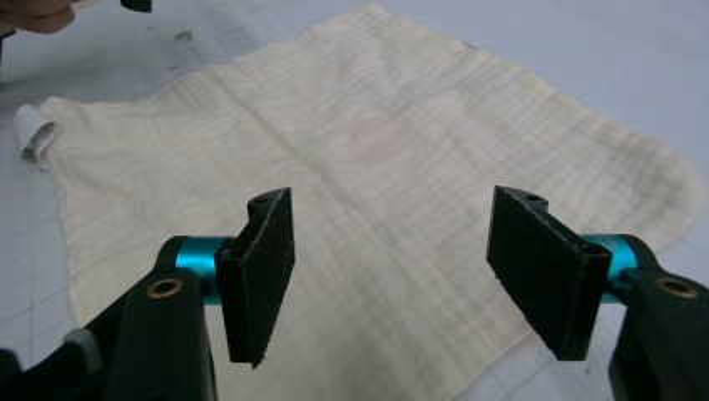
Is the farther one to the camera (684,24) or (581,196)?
(684,24)

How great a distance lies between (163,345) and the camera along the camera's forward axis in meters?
0.052

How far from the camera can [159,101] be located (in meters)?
0.281

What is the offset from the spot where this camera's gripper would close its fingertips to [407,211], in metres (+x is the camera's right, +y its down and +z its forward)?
(0.018, -0.001, 0.074)

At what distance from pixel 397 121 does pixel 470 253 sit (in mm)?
100

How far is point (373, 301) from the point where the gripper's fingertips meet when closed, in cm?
6.1

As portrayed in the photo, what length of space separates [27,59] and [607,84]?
51.0 centimetres

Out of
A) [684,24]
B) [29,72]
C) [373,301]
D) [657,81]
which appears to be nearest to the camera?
[373,301]

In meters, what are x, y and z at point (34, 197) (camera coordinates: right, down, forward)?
(-0.207, -0.001, 0.233)

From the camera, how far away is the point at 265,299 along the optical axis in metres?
0.079

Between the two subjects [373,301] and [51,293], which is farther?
[51,293]

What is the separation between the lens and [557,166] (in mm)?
191

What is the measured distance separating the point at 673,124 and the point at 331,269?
0.661 feet

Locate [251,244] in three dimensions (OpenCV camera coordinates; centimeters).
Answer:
(-2.1, 0.9, 7.4)

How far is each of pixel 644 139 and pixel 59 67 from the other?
0.469 m

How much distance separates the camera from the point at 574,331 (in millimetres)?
69

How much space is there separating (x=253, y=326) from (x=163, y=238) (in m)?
0.151

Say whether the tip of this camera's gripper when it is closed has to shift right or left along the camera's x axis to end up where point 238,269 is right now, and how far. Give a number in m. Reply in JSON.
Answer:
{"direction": "left", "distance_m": 0.031}

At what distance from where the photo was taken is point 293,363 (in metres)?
0.148

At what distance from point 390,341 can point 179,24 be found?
0.371m

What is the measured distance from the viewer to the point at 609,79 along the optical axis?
227 mm

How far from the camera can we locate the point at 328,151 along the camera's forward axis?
22.1 centimetres

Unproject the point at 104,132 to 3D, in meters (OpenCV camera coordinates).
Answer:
(-0.183, -0.049, 0.264)

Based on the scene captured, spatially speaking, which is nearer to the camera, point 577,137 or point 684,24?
point 577,137

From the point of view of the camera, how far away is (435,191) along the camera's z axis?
0.628ft

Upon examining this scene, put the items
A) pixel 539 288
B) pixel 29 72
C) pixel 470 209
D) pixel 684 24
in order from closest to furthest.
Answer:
pixel 539 288 < pixel 470 209 < pixel 684 24 < pixel 29 72

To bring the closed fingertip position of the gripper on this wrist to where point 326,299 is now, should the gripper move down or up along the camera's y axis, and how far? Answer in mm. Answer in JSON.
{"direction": "down", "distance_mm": 38}
